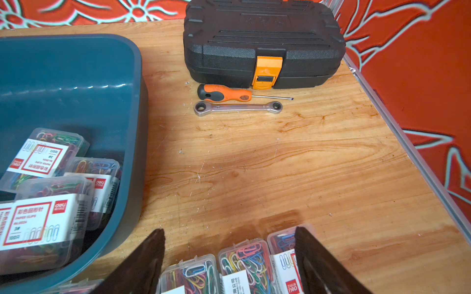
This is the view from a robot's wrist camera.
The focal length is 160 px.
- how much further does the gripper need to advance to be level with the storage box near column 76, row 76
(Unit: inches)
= 7.4
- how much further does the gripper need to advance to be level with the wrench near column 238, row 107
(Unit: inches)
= 7.7
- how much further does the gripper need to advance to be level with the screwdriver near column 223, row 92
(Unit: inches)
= 7.6
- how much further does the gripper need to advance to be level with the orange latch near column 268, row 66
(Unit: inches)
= 7.6
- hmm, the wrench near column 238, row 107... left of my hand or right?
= right
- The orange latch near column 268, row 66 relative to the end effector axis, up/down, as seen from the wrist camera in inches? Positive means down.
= -3.0
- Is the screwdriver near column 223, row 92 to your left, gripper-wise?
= yes
